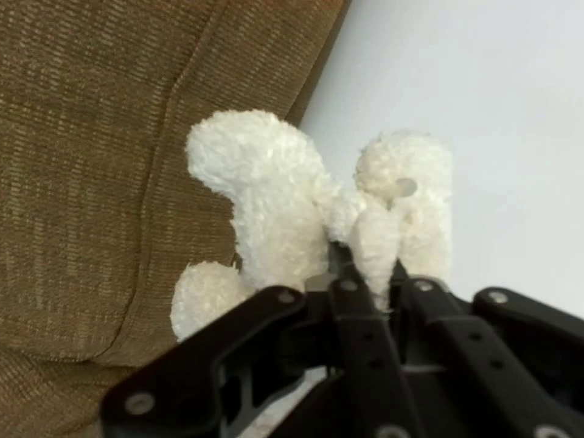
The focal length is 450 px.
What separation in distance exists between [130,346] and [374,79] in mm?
345

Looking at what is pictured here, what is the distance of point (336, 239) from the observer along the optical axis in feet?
0.519

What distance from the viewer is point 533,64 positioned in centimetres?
37.6

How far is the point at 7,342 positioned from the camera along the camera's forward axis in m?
0.342

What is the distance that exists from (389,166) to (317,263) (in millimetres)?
44

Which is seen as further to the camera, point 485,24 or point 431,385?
point 485,24

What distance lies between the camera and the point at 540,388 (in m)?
0.080

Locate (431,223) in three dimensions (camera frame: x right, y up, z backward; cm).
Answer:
(4.9, -0.2, -15.8)

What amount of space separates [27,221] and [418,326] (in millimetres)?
288

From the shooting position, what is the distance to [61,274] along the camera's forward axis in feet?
1.073

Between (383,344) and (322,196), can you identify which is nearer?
(383,344)

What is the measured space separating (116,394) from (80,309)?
29.6 cm

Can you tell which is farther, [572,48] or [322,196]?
[572,48]

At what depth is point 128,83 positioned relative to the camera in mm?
287

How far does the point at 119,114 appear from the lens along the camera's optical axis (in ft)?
0.965

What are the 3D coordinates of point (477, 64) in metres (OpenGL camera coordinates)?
(0.163, 0.135, -0.398)

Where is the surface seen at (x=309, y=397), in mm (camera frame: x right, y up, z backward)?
(3, -35, -89)

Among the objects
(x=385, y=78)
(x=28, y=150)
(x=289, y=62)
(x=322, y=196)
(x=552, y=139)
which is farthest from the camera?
(x=385, y=78)

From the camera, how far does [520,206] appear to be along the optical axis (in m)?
0.394

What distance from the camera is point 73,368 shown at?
0.379 meters

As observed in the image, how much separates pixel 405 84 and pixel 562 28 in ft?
0.428

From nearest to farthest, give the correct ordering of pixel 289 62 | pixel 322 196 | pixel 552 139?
pixel 322 196
pixel 289 62
pixel 552 139

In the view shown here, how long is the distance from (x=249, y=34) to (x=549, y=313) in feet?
0.855
